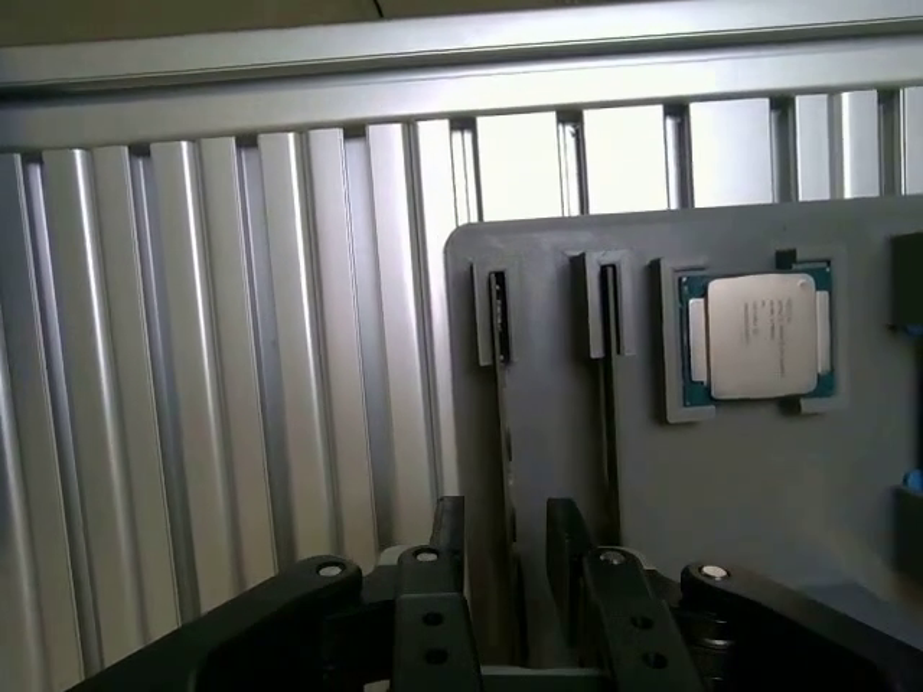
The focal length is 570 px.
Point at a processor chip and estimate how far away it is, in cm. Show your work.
Pixel: (760, 317)
Edge pixels: (760, 274), (765, 396)
Span in the image = sqrt((765 - 760)^2 + (396 - 274)^2) = 122 px
Actual span: about 4.2 cm
Depth = focal length * actual span / span in the image = 570 * 4.2 / 122 = 19.6 cm
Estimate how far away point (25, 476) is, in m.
0.22
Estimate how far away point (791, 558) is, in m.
0.21
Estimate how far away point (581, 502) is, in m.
0.21
